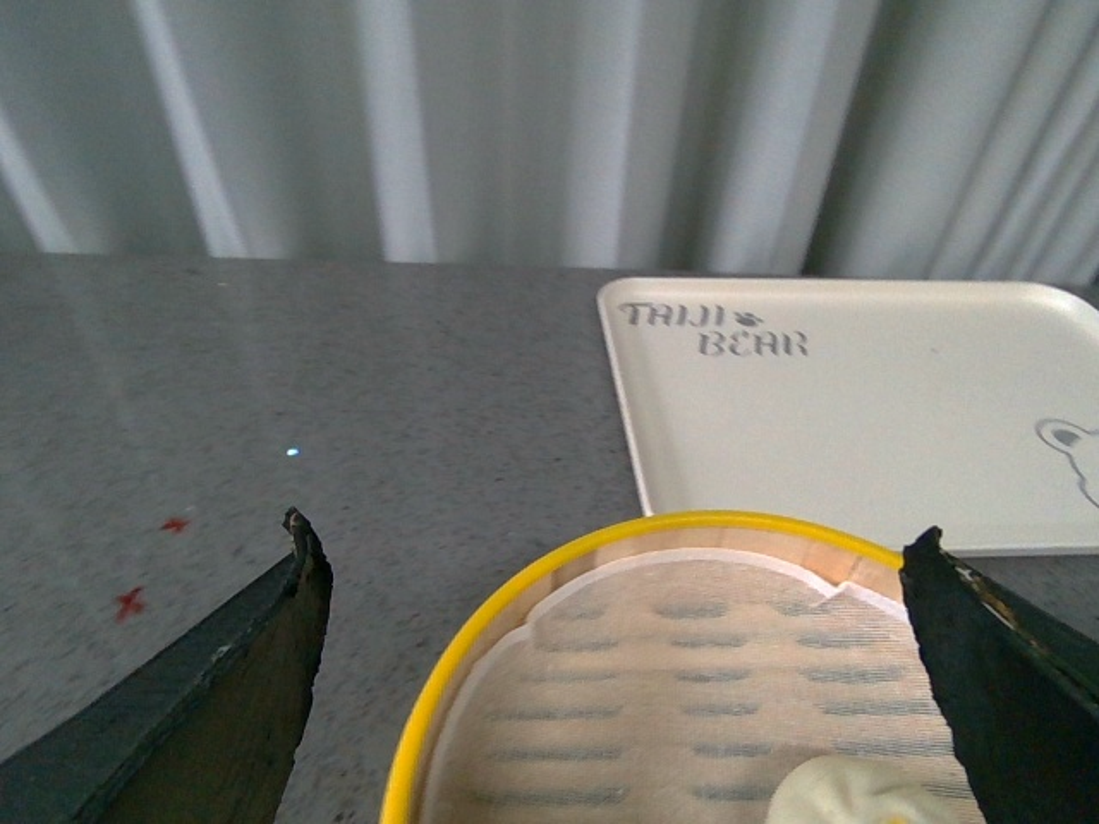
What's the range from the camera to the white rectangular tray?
Roughly 34.5 cm from the viewpoint.
